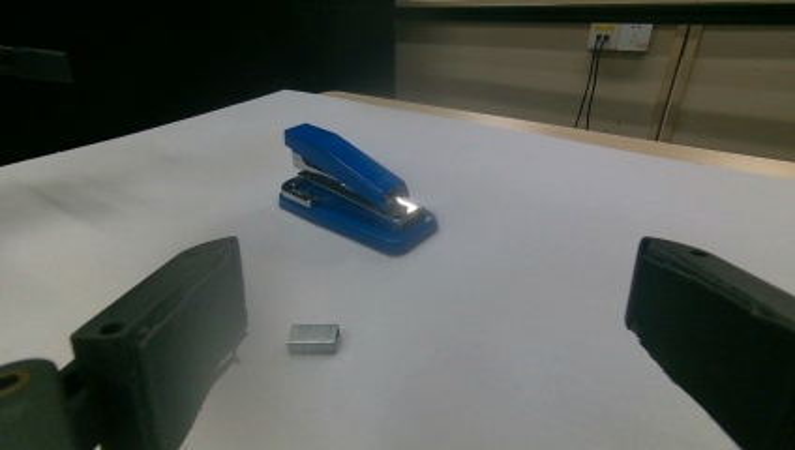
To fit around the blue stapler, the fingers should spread 2.2 inches.
